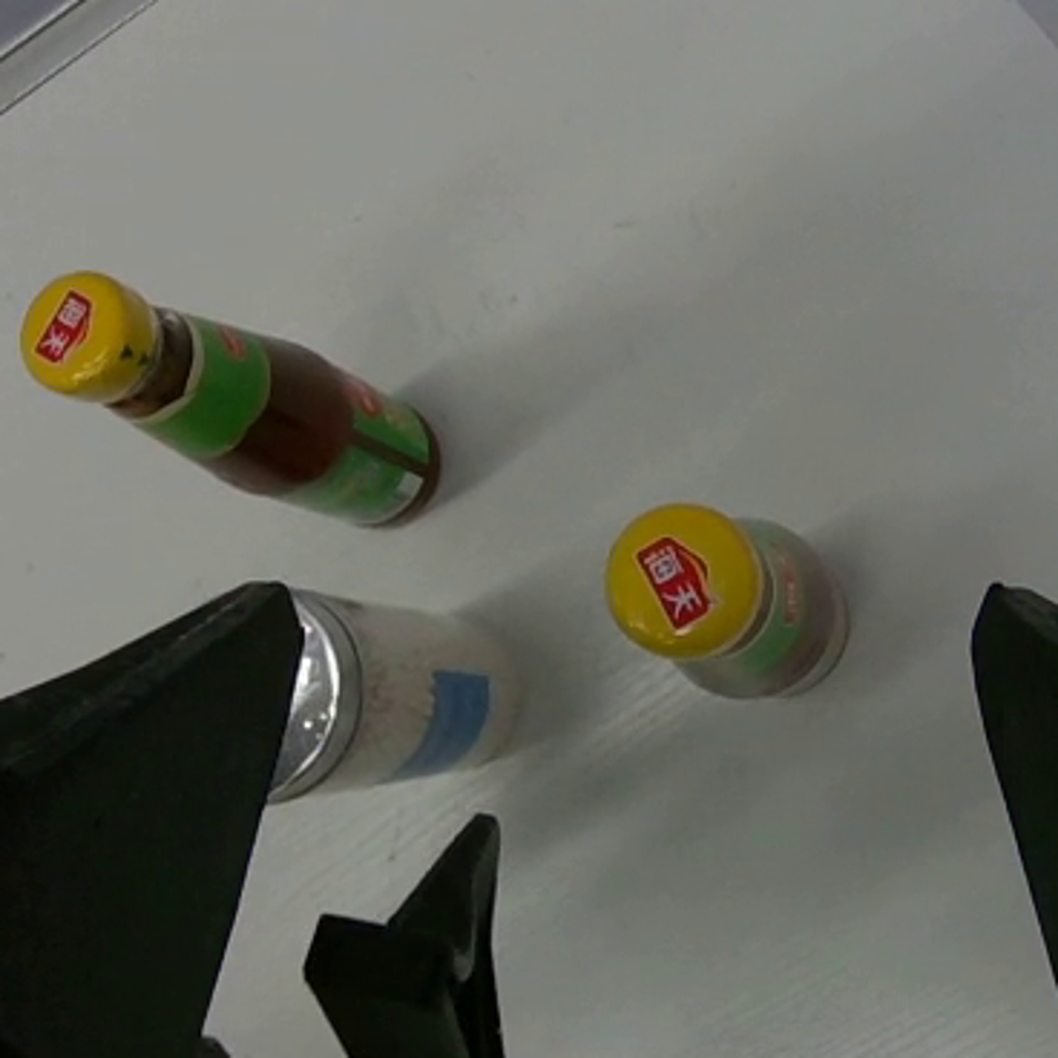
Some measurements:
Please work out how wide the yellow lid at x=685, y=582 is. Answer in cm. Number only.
3.3
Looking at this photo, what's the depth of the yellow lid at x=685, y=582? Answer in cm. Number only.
23.8
